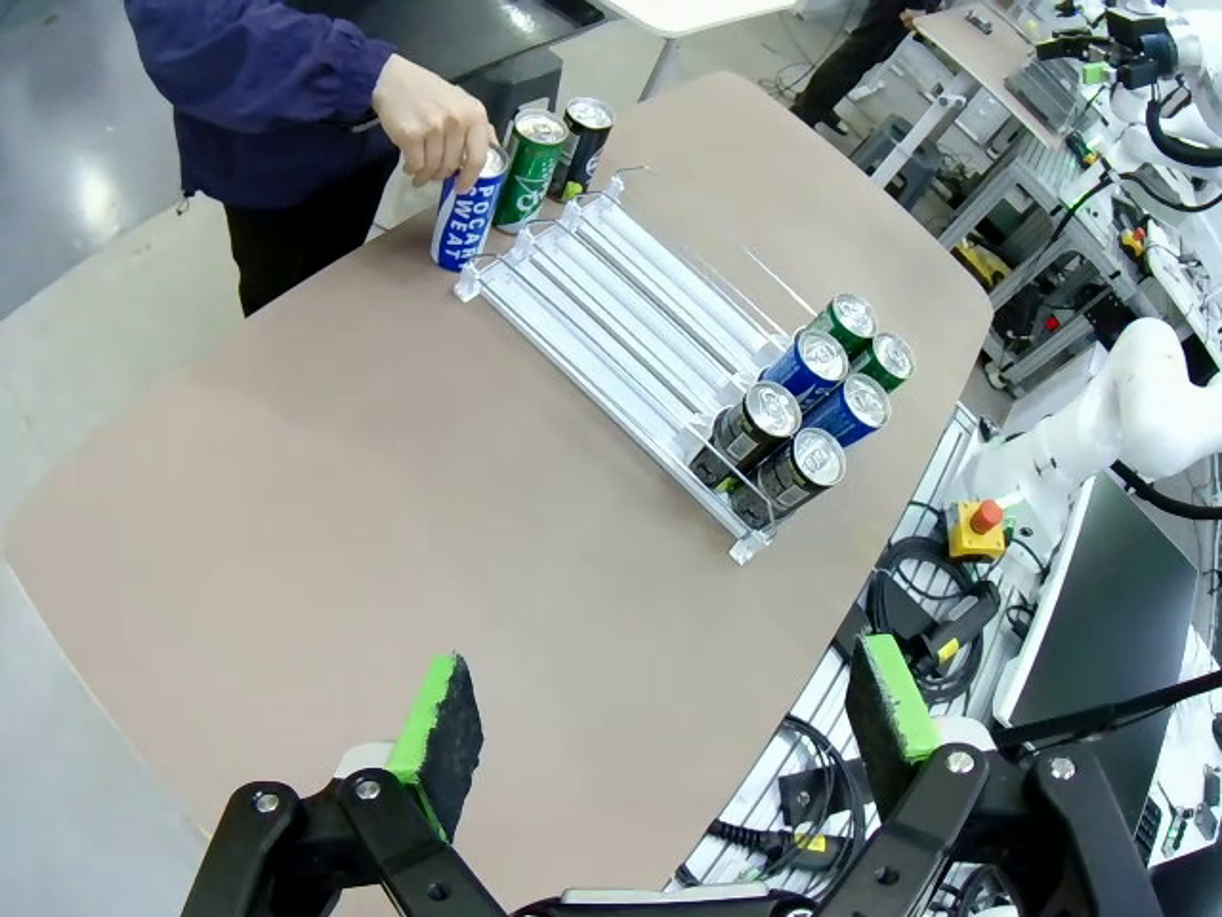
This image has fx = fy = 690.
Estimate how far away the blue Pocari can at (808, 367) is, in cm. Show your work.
Actual size ≈ 4.9 cm
Edge pixels: (788, 349), (831, 387)
Size in the image = √((831 - 788)² + (387 - 349)²) = 57 px
Depth = focal length · actual size / size in the image = 690 · 4.9 / 57 = 59.3 cm
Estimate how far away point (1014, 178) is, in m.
1.781
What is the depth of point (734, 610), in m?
0.608
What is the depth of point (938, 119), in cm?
182.5
